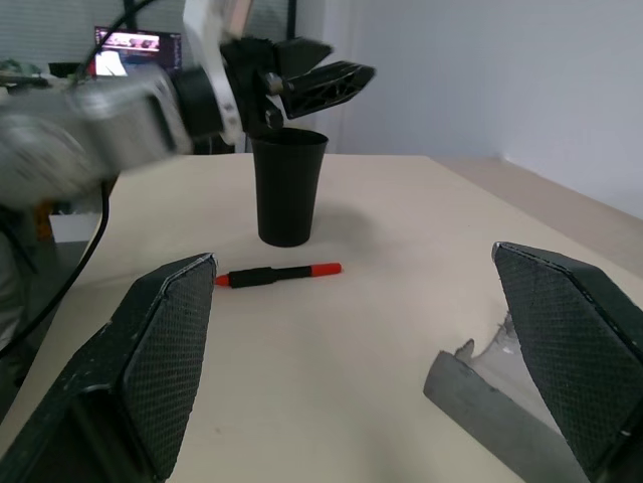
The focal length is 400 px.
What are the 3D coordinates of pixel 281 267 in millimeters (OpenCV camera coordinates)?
(-37, 28, 404)

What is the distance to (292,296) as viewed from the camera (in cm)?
36.2

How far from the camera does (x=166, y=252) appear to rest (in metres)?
0.407

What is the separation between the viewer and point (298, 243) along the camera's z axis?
0.448 metres

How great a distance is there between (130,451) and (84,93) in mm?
255

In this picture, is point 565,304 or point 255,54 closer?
point 565,304

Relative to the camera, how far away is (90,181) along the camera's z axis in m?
0.273

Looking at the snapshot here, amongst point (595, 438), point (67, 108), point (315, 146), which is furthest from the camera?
point (315, 146)

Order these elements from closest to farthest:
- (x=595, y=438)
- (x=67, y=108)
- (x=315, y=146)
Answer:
(x=595, y=438) < (x=67, y=108) < (x=315, y=146)

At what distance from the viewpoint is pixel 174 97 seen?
0.883 feet

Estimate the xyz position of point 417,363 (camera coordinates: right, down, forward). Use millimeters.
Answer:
(75, 93, 299)

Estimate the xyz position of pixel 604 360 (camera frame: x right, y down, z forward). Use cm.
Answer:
(4.6, 1.9, 6.3)

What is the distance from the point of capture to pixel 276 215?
42.4cm

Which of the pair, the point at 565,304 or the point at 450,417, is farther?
the point at 450,417

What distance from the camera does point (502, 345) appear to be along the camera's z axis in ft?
1.044

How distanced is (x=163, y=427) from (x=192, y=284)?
0.028 m

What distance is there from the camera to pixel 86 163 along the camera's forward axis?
262 millimetres

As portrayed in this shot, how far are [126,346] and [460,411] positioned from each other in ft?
0.807

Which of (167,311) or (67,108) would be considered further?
(67,108)

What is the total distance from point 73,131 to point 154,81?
0.060 m

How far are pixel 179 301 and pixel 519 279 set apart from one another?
0.073 m

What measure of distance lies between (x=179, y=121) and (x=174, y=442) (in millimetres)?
246

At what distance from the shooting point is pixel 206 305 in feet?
0.303
